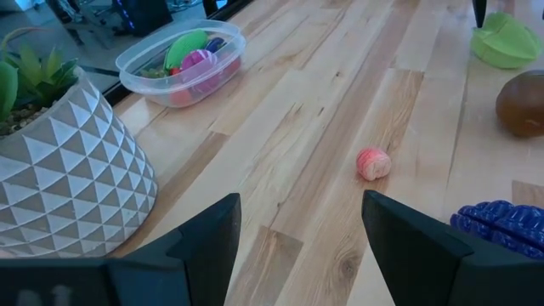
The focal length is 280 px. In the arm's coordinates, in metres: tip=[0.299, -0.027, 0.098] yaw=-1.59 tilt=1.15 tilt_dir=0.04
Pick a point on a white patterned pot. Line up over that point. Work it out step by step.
White patterned pot: pixel (78, 185)
Where the gripper would land: (310, 299)
Gap right in the image: about -0.157 m
Gap up in the image: about 0.058 m
Image right, in the arm's axes = (cos(yaw), sin(yaw)) = (cos(-1.59), sin(-1.59)) = (-0.019, -1.000)
Image up, in the arm's axes = (-sin(yaw), cos(yaw)) = (1.000, -0.019)
Move = gap right * image right + gap up * image up = -0.157 * (-0.019, -1.000) + 0.058 * (1.000, -0.019) = (0.061, 0.156) m
New position = tip + move = (0.299, -0.027) + (0.061, 0.156) = (0.360, 0.129) m
Length of the move = sqrt(0.061^2 + 0.156^2) = 0.168 m
Already lined up (within 0.02 m)? 0.168 >= 0.02, so no
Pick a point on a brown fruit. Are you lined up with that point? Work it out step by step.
Brown fruit: pixel (520, 99)
Where the gripper would land: (310, 299)
Gap right in the image: about 0.187 m
Gap up in the image: about 0.131 m
Image right, in the arm's axes = (cos(yaw), sin(yaw)) = (cos(-1.59), sin(-1.59)) = (-0.019, -1.000)
Image up, in the arm's axes = (-sin(yaw), cos(yaw)) = (1.000, -0.019)
Move = gap right * image right + gap up * image up = 0.187 * (-0.019, -1.000) + 0.131 * (1.000, -0.019) = (0.127, -0.189) m
New position = tip + move = (0.299, -0.027) + (0.127, -0.189) = (0.426, -0.216) m
Length of the move = sqrt(0.127^2 + (-0.189)^2) = 0.228 m
Lined up (within 0.02 m)? 0.228 >= 0.02, so no
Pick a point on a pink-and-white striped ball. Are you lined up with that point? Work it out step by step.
Pink-and-white striped ball: pixel (199, 62)
Where the gripper would land: (310, 299)
Gap right in the image: about -0.113 m
Gap up in the image: about 0.259 m
Image right, in the arm's axes = (cos(yaw), sin(yaw)) = (cos(-1.59), sin(-1.59)) = (-0.019, -1.000)
Image up, in the arm's axes = (-sin(yaw), cos(yaw)) = (1.000, -0.019)
Move = gap right * image right + gap up * image up = -0.113 * (-0.019, -1.000) + 0.259 * (1.000, -0.019) = (0.261, 0.108) m
New position = tip + move = (0.299, -0.027) + (0.261, 0.108) = (0.560, 0.081) m
Length of the move = sqrt(0.261^2 + 0.108^2) = 0.282 m
Lined up (within 0.02 m)? 0.282 >= 0.02, so no
